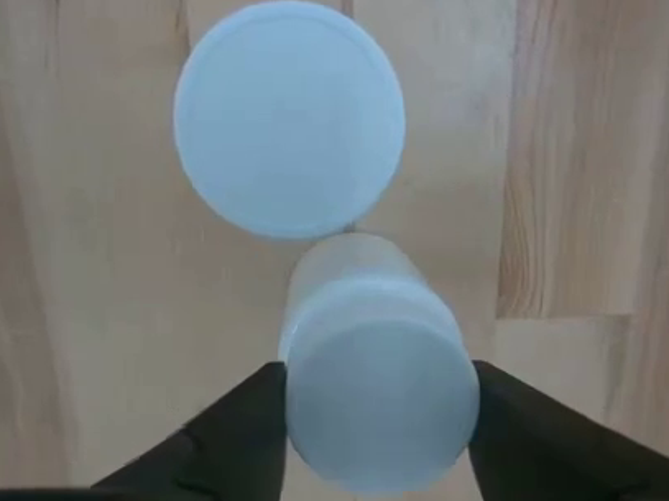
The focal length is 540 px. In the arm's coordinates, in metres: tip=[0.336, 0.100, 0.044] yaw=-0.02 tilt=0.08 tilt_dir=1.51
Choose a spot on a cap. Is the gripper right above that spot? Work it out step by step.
Cap: at (309, 409)
Going straight down, the gripper lands at: (375, 384)
Error right in the image: about -0.013 m
Error up in the image: about 0.002 m
Image right, in the arm's axes = (cos(yaw), sin(yaw)) = (cos(-0.02), sin(-0.02)) = (1.000, -0.020)
Image up, in the arm's axes = (-sin(yaw), cos(yaw)) = (0.020, 1.000)
Move = error right * image right + error up * image up = -0.013 * (1.000, -0.020) + 0.002 * (0.020, 1.000) = (-0.013, 0.002) m
Target = tip + move = (0.336, 0.100) + (-0.013, 0.002) = (0.323, 0.102) m
Distance to move = sqrt((-0.013)^2 + 0.002^2) = 0.013 m
Lined up (within 0.02 m)? 0.013 < 0.02, so yes
